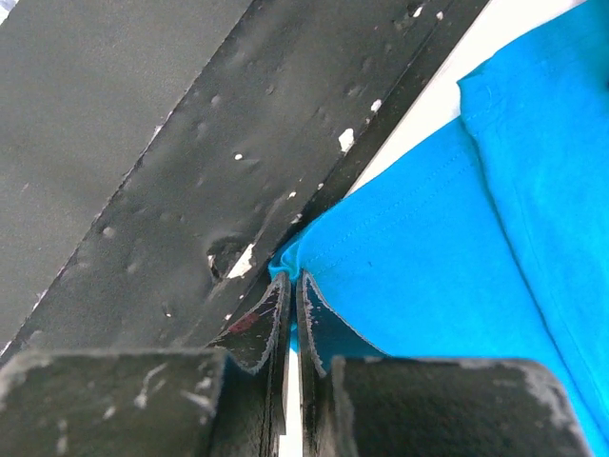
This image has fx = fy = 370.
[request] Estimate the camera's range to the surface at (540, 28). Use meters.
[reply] 0.154m
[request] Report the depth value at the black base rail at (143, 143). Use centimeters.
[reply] 12.9cm
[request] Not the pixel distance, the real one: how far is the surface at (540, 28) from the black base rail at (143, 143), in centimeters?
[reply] 16.6cm
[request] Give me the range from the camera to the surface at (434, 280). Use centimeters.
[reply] 16.3cm
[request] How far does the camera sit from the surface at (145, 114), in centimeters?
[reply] 12.7cm
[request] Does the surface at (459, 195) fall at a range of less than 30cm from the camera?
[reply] yes
